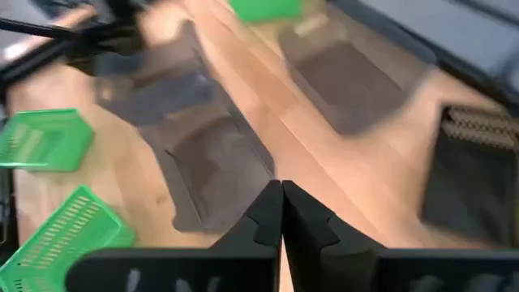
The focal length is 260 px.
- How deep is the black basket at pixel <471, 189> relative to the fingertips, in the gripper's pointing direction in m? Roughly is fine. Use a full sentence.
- Measured along the approach axis, the fingertips are short of the black basket at pixel <471, 189> by 0.17 meters.
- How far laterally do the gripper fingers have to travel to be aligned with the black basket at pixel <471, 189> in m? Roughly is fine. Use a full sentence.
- The arm's lateral step to align the jaws with the black basket at pixel <471, 189> is 0.24 meters right.
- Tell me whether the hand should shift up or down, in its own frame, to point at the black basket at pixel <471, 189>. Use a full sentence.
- In the tool frame, the vertical direction toward the black basket at pixel <471, 189> is down.
